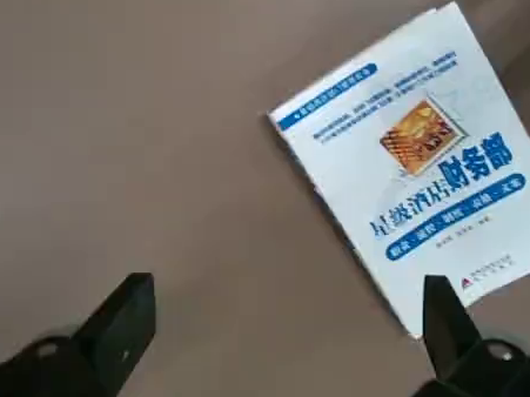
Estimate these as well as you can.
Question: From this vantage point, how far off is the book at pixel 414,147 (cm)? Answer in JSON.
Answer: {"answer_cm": 37.6}

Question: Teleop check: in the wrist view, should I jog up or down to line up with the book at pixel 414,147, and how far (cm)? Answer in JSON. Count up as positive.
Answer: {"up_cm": 1.1}

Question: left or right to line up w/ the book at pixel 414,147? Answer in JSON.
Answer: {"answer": "right"}

